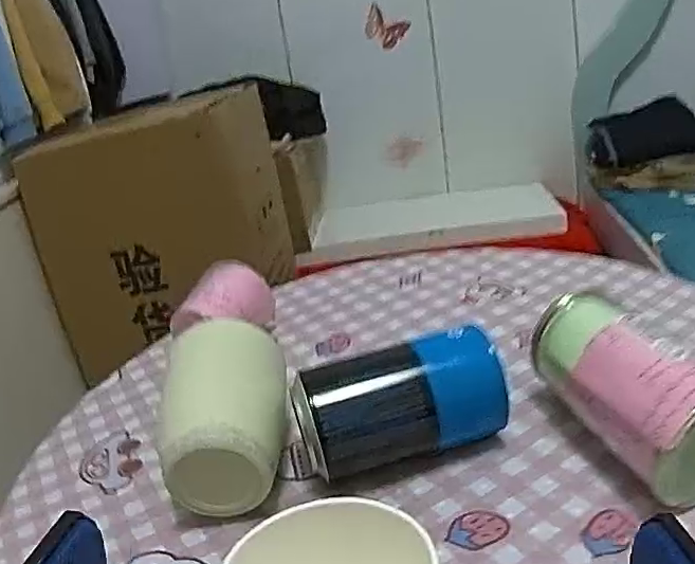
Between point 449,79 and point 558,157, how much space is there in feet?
1.250

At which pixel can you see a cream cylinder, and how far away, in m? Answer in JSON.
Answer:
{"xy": [221, 426], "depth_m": 0.324}

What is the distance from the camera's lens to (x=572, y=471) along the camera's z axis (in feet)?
1.088

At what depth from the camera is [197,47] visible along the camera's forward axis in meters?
1.710

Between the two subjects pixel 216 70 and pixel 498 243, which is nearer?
pixel 498 243

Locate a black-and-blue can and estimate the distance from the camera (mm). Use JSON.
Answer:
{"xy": [401, 400], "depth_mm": 336}

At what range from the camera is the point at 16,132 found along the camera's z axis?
1242 millimetres

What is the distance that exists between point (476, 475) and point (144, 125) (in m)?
0.934

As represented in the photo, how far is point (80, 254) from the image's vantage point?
3.942 ft

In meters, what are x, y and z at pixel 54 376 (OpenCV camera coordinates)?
(-0.602, 0.184, 1.236)

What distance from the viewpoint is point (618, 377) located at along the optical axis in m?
0.309

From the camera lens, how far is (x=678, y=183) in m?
1.472

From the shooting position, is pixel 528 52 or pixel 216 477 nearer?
pixel 216 477

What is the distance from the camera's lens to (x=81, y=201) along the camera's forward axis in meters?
1.152

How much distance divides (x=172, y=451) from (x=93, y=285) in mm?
1001

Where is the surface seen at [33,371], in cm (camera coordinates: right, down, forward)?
(-61.5, 16.6, 116.5)

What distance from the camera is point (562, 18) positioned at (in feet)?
5.312

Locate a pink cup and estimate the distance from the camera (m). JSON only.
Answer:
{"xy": [226, 296], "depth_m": 0.507}

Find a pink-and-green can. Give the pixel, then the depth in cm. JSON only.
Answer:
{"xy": [644, 400], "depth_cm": 28.7}

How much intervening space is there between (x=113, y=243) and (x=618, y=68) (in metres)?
1.375

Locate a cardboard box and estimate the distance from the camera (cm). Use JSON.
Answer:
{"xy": [152, 241], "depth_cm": 118.0}

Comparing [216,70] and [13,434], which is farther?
[216,70]
